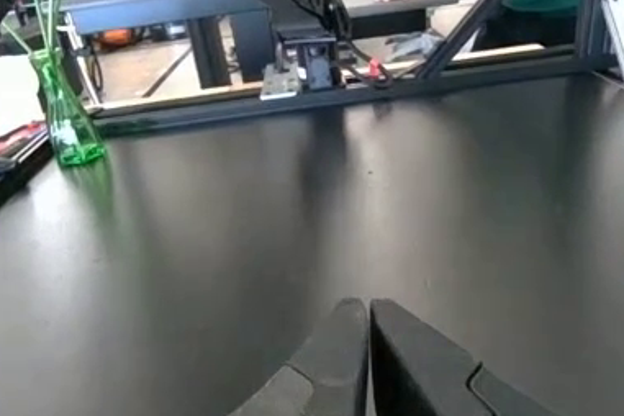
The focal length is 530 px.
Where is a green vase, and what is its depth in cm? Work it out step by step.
Location: (77, 143)
Opposite edges: (35, 53), (85, 162)
Apparent size = √((85 − 35)² + (162 − 53)²) = 120 px
True size ≈ 13.0 cm
Distance from the camera = focal length × true size ÷ apparent size = 530 × 13.0 ÷ 120 = 57.4 cm
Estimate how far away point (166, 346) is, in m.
0.333
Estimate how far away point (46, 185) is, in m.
0.586
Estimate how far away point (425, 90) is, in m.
0.696
